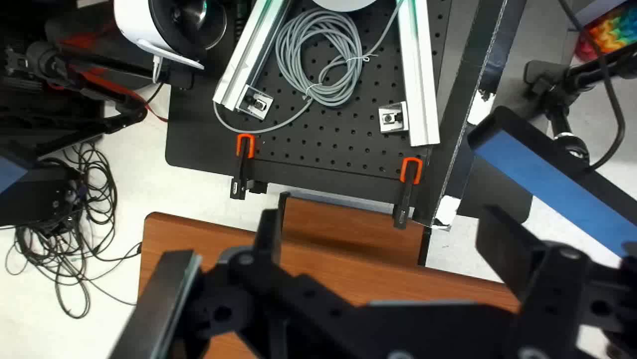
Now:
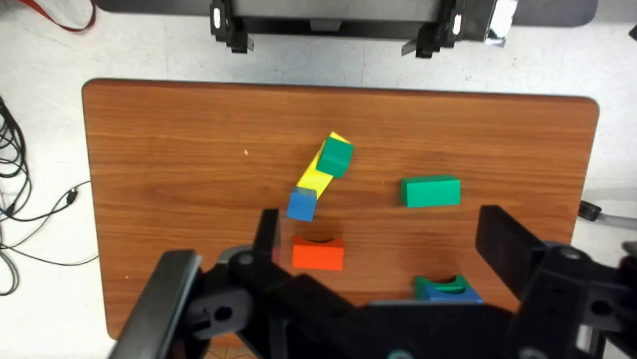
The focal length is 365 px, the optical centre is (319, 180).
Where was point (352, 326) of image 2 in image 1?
on the gripper
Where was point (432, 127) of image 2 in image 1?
[379, 288]
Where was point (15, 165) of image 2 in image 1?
[106, 216]
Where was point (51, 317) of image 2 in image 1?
[105, 345]
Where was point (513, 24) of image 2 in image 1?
[459, 213]
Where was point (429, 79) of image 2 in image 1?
hidden
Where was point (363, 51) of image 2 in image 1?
hidden
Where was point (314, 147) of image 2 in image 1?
hidden
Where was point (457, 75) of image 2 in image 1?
hidden
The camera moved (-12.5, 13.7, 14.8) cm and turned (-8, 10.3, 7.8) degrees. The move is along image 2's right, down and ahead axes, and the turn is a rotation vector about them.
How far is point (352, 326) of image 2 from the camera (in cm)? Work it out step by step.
In image 1: it moves with the camera, so can't triangulate
Depth ≈ 7.8 cm
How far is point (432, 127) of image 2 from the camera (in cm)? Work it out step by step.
In image 1: (379, 288)
Lens distortion: small
With the camera's turn undone = (379, 288) rotated by (8, -10.3, -7.8) degrees = (322, 229)
Disparity in x = 322 − 432 = -110 px
Pixels from centre = 322 − 319 = 3 px
Depth = (focal length × move right − pixels from centre × move ahead) ÷ disparity = (365 × (-12.5) − 3 × 14.8) ÷ (-110) = (-4562.5 − 44.4) ÷ (-110) = -4606.9 ÷ (-110) = 41.9 cm
